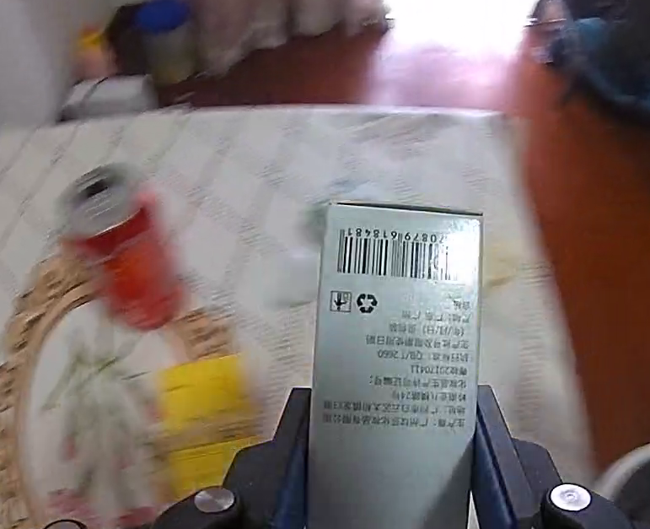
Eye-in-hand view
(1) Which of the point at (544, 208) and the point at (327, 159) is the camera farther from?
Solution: point at (544, 208)
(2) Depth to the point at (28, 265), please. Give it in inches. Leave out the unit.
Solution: 15
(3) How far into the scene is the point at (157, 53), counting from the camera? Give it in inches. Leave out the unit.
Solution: 44
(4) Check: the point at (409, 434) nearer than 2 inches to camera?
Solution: no
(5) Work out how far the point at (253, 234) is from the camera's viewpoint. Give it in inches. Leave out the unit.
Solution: 16
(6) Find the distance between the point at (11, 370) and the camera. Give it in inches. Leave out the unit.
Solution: 13
